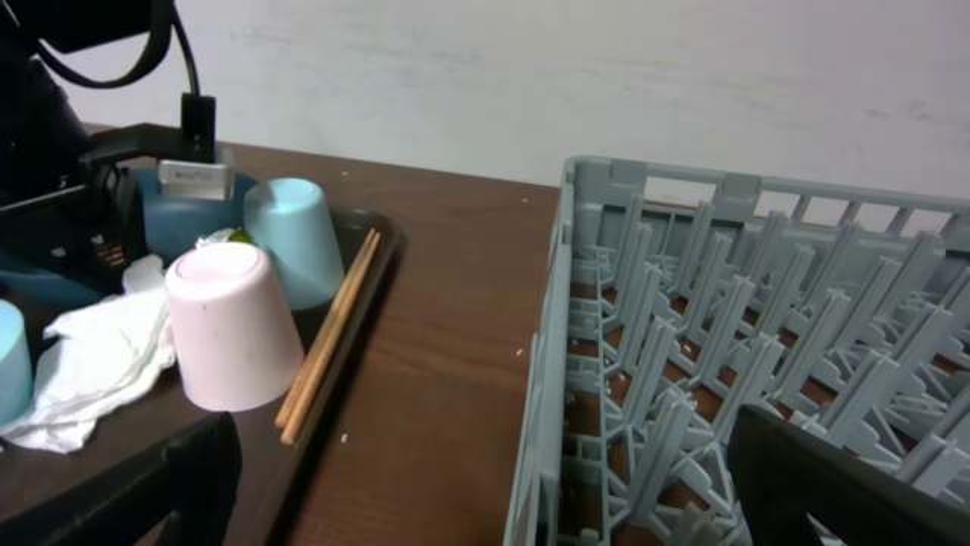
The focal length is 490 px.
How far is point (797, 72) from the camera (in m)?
0.491
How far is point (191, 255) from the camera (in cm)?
28.7
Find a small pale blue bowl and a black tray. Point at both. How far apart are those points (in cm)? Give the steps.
Small pale blue bowl: at (288, 222), depth ~ 34.4 cm
Black tray: at (38, 472), depth ~ 25.8 cm
Difference in the image plane ~ 17.3 cm
Depth difference = 34.4 - 25.8 = 8.6 cm
Total distance = sqrt(difference in the image plane**2 + depth difference**2) = sqrt(17.3**2 + 8.6**2) = 19.3 cm
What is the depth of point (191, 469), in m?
0.082
